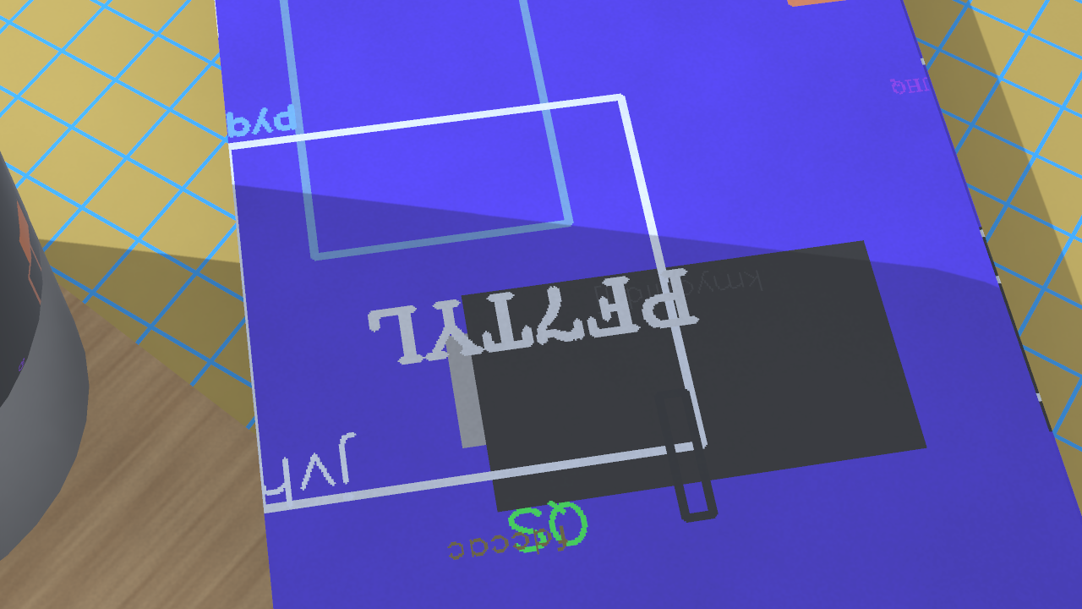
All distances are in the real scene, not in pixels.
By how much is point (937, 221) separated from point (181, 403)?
0.151 metres

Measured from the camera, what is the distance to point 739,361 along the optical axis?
0.316 meters

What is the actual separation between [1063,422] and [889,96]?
2.86 inches

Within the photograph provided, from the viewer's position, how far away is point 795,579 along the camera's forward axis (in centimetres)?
29.5

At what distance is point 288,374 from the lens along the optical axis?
31.3 cm

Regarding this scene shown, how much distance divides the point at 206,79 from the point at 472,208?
85mm

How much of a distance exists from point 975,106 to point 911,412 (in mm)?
98

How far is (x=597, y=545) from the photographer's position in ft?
0.977

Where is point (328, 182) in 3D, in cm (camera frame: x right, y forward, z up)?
(-4.1, 33.4, 2.3)

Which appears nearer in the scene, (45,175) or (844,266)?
(844,266)

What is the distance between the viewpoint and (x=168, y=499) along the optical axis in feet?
1.090

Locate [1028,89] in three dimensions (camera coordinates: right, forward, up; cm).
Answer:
(10.7, 38.4, 4.7)

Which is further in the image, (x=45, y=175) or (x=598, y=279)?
(x=45, y=175)

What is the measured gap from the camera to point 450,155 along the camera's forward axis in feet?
1.107

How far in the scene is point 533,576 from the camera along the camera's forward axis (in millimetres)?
295

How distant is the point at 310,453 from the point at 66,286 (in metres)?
0.081

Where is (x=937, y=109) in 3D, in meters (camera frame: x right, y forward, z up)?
(0.078, 0.345, 0.038)

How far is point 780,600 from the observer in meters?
0.293

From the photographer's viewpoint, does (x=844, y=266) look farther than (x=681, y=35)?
No

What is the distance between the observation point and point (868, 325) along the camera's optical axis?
0.320 meters

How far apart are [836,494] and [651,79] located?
0.094m
